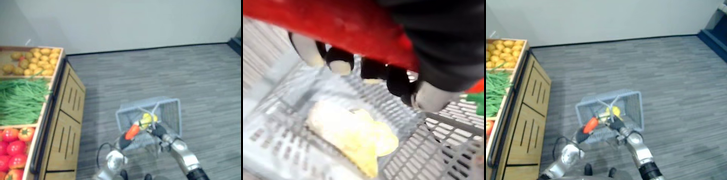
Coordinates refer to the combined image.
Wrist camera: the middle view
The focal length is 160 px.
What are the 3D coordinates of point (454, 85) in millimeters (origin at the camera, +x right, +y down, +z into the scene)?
(43, -2, 77)

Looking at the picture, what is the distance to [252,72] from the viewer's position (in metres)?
0.581

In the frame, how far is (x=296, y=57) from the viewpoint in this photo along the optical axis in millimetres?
173

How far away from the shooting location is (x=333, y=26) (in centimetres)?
7.1

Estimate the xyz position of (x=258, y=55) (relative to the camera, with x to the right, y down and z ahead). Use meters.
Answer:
(-0.414, -0.137, 0.629)

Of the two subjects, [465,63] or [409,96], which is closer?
[465,63]

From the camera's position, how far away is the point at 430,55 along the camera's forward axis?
0.066 m

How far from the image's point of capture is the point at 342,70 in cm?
11.1

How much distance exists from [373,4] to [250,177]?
1.895ft

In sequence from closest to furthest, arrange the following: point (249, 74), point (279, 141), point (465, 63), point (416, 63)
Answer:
point (465, 63) < point (416, 63) < point (279, 141) < point (249, 74)

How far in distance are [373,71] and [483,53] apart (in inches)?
2.96

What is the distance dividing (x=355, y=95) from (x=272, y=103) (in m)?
0.177

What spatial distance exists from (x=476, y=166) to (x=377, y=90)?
242 mm

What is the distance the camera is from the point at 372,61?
4.71 inches

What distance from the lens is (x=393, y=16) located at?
6.5 centimetres

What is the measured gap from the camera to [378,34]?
75 millimetres

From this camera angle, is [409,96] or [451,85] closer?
[451,85]
